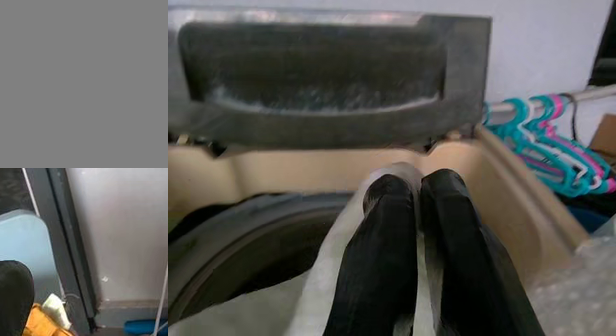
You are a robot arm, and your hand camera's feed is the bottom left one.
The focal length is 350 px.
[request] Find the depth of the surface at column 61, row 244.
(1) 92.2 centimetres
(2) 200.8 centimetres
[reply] (1)
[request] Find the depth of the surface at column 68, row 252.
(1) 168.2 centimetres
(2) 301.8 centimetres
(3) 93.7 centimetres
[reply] (3)
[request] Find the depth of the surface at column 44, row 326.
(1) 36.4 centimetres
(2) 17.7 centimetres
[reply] (1)
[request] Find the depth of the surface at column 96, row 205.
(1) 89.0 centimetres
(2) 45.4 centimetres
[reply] (1)
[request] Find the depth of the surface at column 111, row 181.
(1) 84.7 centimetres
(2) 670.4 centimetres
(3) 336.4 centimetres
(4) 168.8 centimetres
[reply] (1)
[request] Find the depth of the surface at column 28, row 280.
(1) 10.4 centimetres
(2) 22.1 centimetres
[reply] (1)
